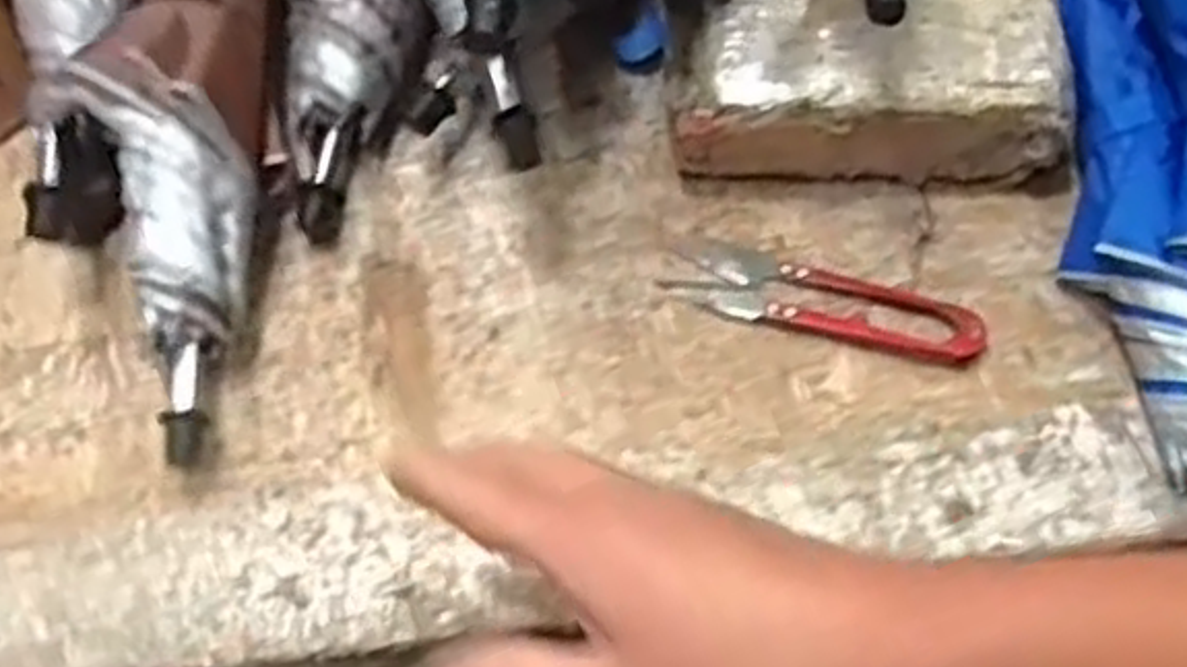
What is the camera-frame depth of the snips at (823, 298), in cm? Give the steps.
Edge pixels: (666, 268), (987, 338)
Physical size across the view: about 11.8 cm
Size in the image = sqrt((987 - 666)^2 + (338 - 268)^2) = 329 px
Focal length: about 1330 px
Distance from the camera = focal length * physical size / size in the image = 1330 * 11.8 / 329 = 47.7 cm
